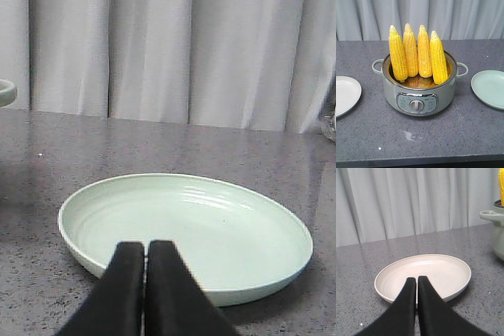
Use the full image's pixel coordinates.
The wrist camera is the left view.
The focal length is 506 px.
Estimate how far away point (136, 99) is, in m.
0.819
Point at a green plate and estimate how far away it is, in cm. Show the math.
Location: (250, 239)
Edge pixels: (62, 205), (306, 265)
Size in the image = sqrt((306 - 62)**2 + (265 - 205)**2) = 251 px
Real size ~ 19.5 cm
Distance = focal length * real size / size in the image = 506 * 19.5 / 251 = 39.3 cm
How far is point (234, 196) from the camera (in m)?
0.478
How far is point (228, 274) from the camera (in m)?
0.379
